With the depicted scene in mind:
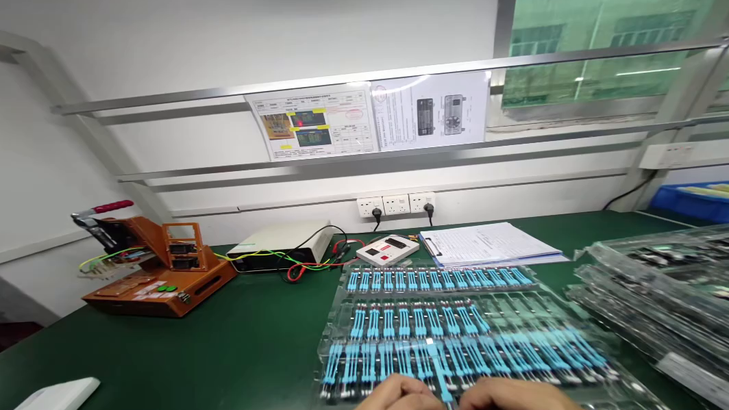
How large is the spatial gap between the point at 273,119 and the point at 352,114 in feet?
0.659

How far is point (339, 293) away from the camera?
42.1 cm

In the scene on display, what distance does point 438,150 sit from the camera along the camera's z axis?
66.9 cm

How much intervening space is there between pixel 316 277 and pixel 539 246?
0.587 m

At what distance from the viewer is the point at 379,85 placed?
0.540m

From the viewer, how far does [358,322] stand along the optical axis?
0.344 metres

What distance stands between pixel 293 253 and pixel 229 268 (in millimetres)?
188

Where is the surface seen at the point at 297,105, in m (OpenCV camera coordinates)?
(-0.163, -0.323, 0.572)

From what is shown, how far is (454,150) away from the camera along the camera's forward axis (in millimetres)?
664

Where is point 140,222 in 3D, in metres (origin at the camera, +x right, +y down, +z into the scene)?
(-0.495, 0.053, 0.512)

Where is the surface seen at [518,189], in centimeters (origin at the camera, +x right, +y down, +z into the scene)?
(57.9, -7.5, 77.1)

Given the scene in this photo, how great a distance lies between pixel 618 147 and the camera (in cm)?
63.1

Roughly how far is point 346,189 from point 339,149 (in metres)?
0.198

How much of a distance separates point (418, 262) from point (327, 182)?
46.8cm

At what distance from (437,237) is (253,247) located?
516 millimetres

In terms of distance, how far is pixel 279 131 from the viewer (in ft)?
1.984

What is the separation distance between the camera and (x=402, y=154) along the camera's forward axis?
26.93 inches

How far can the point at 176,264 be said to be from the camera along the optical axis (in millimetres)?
535
